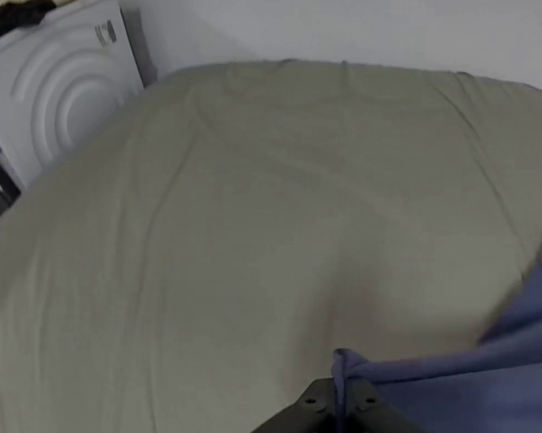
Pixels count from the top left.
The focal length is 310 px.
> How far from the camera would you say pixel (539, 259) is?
around 242 mm
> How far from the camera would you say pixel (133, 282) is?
around 328 mm
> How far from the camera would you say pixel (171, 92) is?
around 763 mm
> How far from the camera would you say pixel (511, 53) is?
around 627 mm
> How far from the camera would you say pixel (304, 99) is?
around 589 mm
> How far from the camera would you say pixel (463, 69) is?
around 726 mm
